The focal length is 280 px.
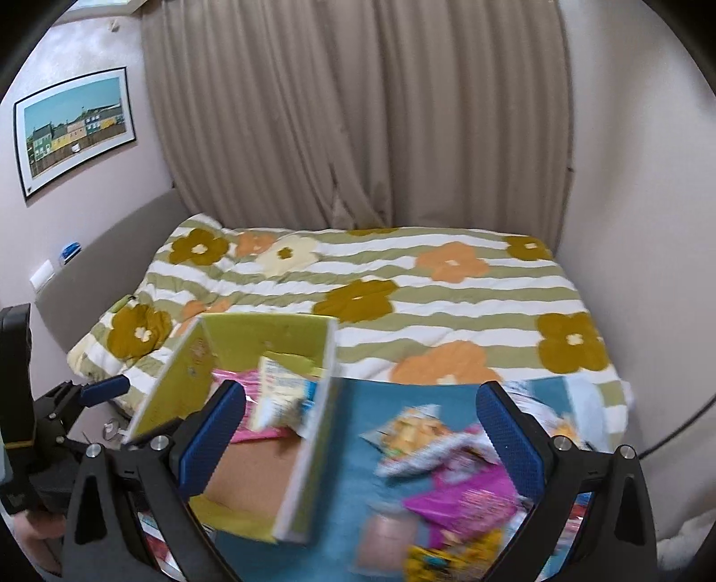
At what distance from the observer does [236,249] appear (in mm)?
1214

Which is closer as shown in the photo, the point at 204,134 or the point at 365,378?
the point at 365,378

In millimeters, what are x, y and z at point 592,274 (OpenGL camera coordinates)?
(996, 132, -840)

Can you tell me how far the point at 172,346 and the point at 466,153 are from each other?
145.7 centimetres

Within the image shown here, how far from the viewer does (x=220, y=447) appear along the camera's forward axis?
0.082 metres

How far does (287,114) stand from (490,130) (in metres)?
0.910

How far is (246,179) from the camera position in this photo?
128.3 centimetres

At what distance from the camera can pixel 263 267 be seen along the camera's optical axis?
3.589ft

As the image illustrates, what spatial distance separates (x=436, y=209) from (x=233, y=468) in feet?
4.290

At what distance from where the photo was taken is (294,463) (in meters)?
0.313

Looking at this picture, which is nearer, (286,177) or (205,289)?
(205,289)

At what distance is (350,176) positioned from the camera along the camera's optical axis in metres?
1.165

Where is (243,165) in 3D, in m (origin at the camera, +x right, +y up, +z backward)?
(-0.597, 0.736, -1.221)

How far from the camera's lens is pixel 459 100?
0.854 meters

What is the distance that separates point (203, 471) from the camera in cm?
6.7

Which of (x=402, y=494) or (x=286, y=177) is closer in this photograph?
(x=402, y=494)

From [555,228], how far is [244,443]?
61.25 inches

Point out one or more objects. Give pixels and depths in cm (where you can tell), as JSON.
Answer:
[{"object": "open yellow-green cardboard box", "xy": [269, 331], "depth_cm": 43.5}, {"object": "pink snack packet", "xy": [264, 430]}, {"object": "teal cloth", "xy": [358, 408], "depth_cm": 40.8}, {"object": "pale yellow packet", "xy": [278, 390], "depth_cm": 32.4}]
